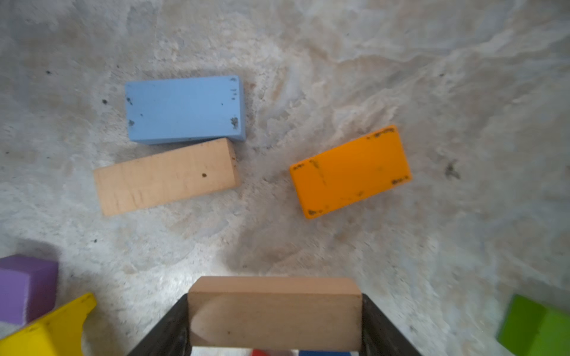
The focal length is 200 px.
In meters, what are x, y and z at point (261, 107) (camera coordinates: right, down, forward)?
(-0.008, -0.046, 0.117)

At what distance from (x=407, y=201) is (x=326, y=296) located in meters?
0.074

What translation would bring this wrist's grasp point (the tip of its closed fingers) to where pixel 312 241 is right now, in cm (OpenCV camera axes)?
(2.4, -2.3, 2.6)

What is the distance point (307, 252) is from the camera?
0.121 meters

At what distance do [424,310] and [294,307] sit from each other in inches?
3.62

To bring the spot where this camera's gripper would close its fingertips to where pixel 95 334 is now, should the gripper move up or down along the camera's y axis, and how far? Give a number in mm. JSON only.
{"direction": "down", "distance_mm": 35}

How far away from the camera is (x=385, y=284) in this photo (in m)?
0.120

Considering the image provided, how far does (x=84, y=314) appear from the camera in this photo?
0.117 meters

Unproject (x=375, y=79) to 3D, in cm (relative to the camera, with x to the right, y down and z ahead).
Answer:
(5.8, -6.0, 11.4)

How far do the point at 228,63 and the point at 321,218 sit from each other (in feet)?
0.331

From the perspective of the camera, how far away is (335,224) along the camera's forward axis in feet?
0.391

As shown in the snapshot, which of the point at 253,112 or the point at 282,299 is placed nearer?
the point at 282,299

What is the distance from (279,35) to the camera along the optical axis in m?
0.114

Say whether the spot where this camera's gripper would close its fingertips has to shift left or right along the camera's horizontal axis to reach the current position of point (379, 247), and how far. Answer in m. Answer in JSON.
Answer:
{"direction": "right", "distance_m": 0.063}

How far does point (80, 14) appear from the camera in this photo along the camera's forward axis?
4.63 inches

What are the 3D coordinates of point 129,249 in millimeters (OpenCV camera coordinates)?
(-90, 33, 124)

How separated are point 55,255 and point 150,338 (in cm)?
11.3

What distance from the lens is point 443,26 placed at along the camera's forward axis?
11.1cm

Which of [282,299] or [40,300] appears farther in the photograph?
[40,300]

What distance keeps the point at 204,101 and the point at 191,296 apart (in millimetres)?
88

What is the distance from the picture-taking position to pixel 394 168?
102 mm

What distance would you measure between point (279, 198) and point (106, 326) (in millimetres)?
135

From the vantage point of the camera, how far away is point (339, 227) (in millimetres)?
119

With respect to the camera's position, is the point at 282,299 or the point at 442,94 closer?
the point at 282,299

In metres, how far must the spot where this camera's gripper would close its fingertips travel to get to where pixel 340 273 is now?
0.049
